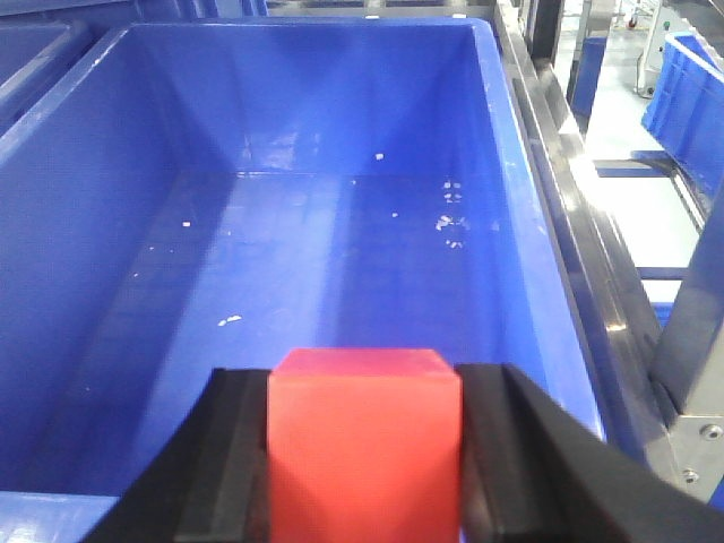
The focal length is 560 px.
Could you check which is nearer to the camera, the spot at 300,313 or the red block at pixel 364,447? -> the red block at pixel 364,447
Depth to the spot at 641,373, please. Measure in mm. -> 411 millimeters
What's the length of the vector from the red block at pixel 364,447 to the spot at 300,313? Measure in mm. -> 394 millimeters
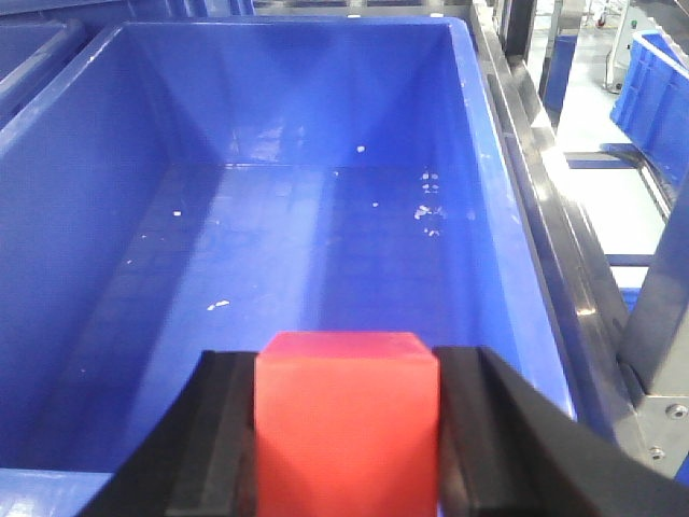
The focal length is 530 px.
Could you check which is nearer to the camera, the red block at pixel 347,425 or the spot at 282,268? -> the red block at pixel 347,425
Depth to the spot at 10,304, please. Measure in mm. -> 375 millimeters
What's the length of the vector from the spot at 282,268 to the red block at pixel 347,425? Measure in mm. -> 423 millimeters
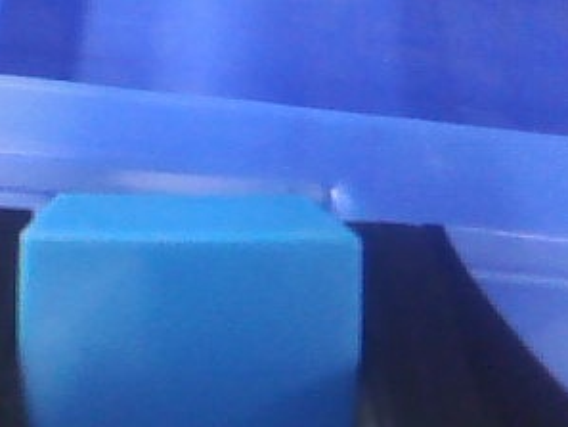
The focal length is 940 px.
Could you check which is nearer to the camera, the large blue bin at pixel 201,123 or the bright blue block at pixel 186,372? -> the bright blue block
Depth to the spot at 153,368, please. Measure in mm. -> 95 millimeters
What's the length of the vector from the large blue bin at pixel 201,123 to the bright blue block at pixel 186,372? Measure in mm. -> 87 millimeters
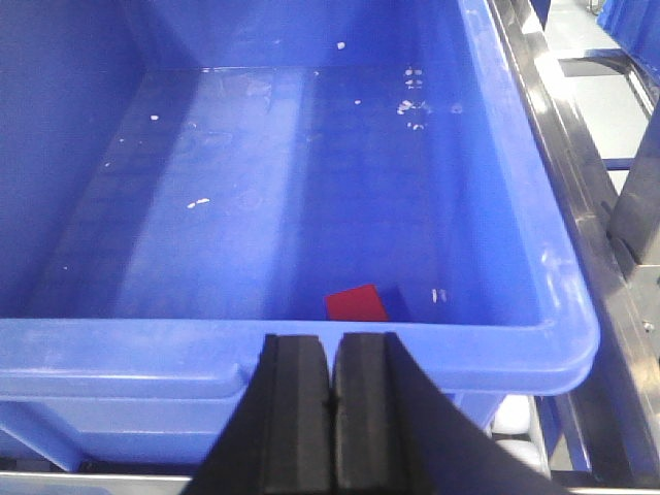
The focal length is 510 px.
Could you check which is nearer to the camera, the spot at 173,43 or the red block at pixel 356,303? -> the red block at pixel 356,303
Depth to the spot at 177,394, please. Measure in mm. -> 168 millimeters
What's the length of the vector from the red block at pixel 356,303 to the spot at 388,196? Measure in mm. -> 135 millimeters
